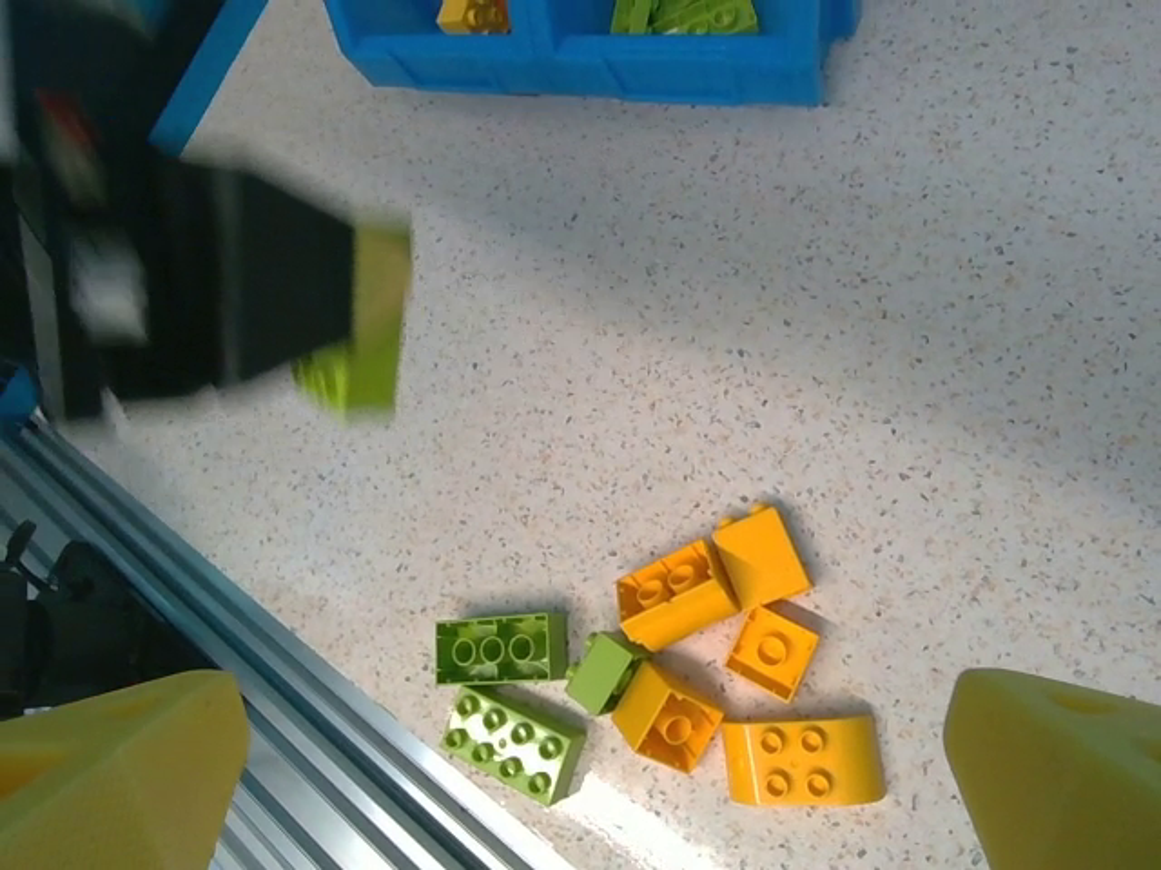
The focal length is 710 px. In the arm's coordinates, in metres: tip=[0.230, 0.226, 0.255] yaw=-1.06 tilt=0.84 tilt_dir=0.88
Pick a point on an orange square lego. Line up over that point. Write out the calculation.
Orange square lego: pixel (771, 653)
Where the gripper would land: (801, 679)
Gap right in the image ≈ -0.012 m
Gap up in the image ≈ 0.010 m
Image right, in the arm's axes = (cos(yaw), sin(yaw)) = (cos(-1.06), sin(-1.06)) = (0.489, -0.872)
Image up, in the arm's axes = (-sin(yaw), cos(yaw)) = (0.872, 0.489)
Move = gap right · image right + gap up · image up = -0.012 · (0.489, -0.872) + 0.010 · (0.872, 0.489) = (0.003, 0.015) m
Goal = tip + move = (0.230, 0.226) + (0.003, 0.015) = (0.233, 0.241) m
Length of the move = √(0.003² + 0.015²) = 0.015 m
Lined up before moving (within 0.02 m)? 0.015 < 0.02, so yes
